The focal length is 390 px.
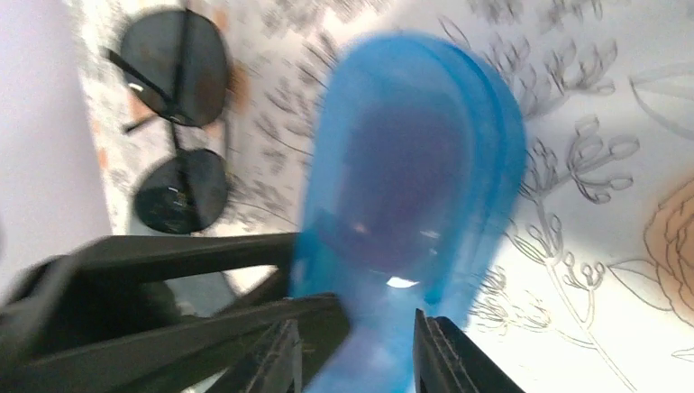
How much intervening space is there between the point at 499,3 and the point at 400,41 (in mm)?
30

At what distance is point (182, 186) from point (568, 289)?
0.216 metres

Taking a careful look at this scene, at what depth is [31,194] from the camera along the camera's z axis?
51.0cm

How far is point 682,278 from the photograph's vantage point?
8.8cm

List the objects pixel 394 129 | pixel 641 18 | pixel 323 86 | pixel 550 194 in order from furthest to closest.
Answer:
1. pixel 323 86
2. pixel 394 129
3. pixel 550 194
4. pixel 641 18

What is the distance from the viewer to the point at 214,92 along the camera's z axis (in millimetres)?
224

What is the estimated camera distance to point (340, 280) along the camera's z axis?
0.432ft

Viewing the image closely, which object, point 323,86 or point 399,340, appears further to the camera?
point 323,86

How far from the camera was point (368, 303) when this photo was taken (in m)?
0.129

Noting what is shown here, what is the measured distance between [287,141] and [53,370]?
0.131m

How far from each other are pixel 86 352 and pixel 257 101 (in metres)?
0.146

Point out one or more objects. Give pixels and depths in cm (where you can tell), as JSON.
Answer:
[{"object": "black-framed sunglasses", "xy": [177, 118]}, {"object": "blue case", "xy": [409, 154], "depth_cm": 12.6}]

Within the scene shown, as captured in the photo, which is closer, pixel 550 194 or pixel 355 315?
pixel 550 194

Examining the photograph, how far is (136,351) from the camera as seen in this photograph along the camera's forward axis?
0.303ft

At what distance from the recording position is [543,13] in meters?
0.100

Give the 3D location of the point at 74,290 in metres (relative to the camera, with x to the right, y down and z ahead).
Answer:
(-0.086, 0.030, 0.123)

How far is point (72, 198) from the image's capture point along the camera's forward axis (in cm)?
54.0

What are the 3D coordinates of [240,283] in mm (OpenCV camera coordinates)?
(-70, 57, 256)
